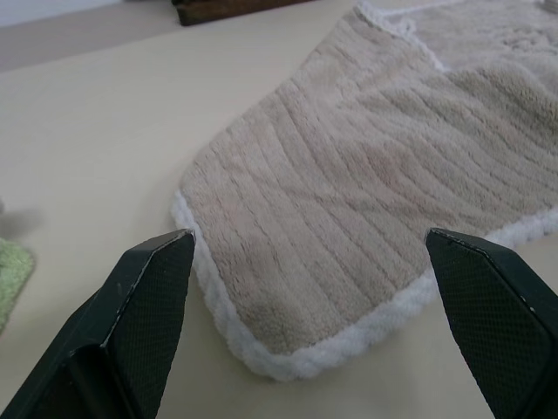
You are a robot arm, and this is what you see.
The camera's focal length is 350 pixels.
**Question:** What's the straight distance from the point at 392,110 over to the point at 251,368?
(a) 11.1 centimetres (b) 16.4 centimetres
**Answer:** (b) 16.4 centimetres

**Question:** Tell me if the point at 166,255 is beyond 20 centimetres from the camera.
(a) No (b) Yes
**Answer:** (a) No

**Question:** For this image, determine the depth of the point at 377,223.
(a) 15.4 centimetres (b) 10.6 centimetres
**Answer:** (a) 15.4 centimetres

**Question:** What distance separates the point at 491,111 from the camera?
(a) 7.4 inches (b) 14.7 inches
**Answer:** (a) 7.4 inches

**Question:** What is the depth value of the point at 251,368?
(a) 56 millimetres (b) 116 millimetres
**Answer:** (b) 116 millimetres

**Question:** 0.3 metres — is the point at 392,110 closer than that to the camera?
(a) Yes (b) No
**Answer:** (a) Yes

